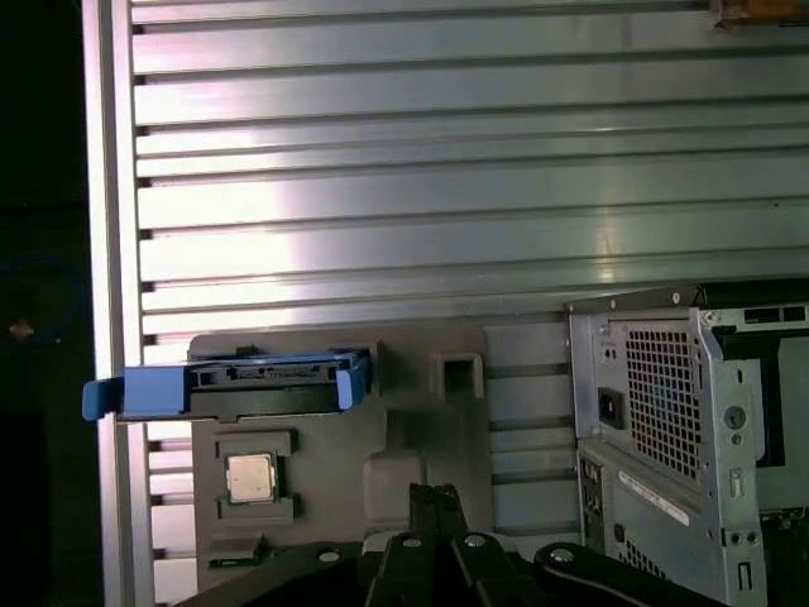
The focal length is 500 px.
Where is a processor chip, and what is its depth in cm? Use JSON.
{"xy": [250, 473], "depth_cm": 34.9}
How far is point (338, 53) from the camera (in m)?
0.380
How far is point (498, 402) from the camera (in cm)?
37.4
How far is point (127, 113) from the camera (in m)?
0.376
